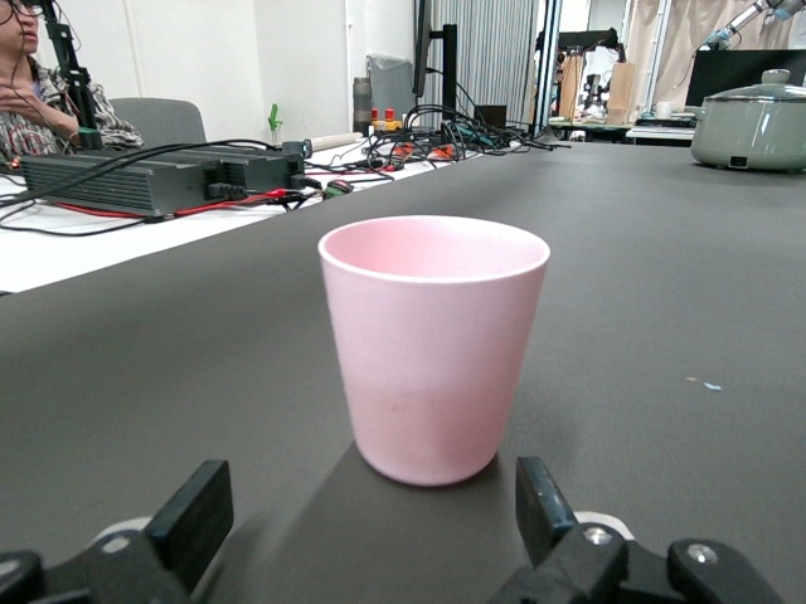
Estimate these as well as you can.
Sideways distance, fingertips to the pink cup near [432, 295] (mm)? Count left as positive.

-17

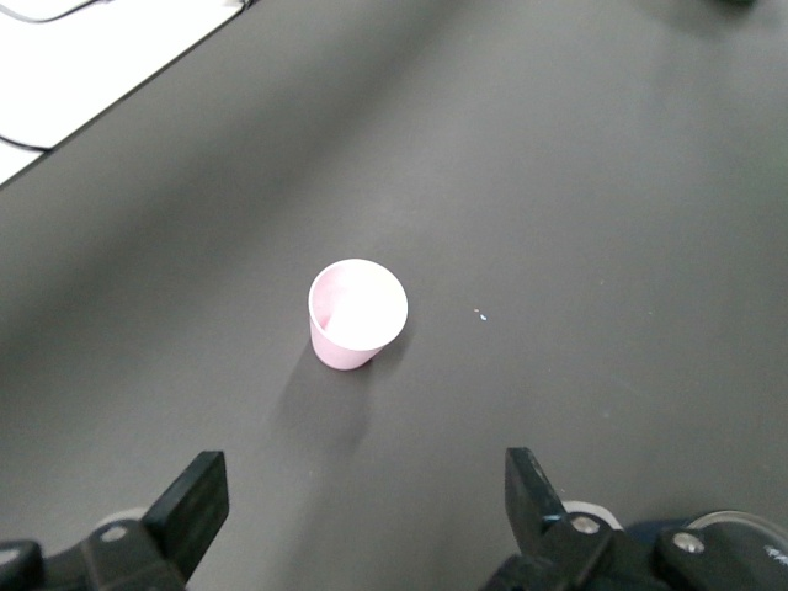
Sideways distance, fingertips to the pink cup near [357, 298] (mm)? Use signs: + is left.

25

